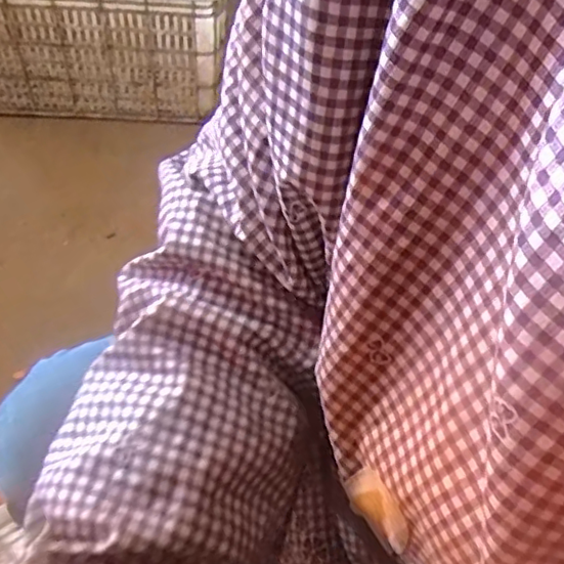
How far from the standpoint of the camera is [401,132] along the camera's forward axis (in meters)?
0.192

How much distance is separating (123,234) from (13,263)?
0.177 meters

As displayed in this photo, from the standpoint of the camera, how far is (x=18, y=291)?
960 mm

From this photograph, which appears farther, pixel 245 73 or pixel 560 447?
pixel 245 73

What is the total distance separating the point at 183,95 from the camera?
3.874 ft

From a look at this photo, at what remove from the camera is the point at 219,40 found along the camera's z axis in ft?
3.537

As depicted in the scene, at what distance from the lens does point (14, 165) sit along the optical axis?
1.073 metres

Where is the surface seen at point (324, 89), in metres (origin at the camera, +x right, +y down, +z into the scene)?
(0.014, -0.064, 0.201)

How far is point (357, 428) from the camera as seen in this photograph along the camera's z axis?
0.839ft

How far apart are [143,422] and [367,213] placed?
130 millimetres

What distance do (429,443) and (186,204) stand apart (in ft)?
0.537

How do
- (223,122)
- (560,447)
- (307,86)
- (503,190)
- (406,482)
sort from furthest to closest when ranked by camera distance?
(223,122) > (406,482) > (307,86) > (503,190) > (560,447)

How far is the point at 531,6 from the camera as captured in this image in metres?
0.160

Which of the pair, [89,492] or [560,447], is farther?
[89,492]

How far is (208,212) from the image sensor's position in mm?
301

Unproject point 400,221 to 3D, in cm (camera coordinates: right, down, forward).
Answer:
(4.0, -2.0, 20.4)

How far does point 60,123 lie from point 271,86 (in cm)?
105.7

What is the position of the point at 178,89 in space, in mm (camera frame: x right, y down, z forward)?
(-199, -372, 1175)

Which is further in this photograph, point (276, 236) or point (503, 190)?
point (276, 236)

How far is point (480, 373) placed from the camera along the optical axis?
0.194 metres

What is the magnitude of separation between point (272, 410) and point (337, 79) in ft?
0.515

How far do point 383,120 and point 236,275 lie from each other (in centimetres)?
12.5

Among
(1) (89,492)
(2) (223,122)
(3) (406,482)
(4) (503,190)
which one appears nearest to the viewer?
(4) (503,190)
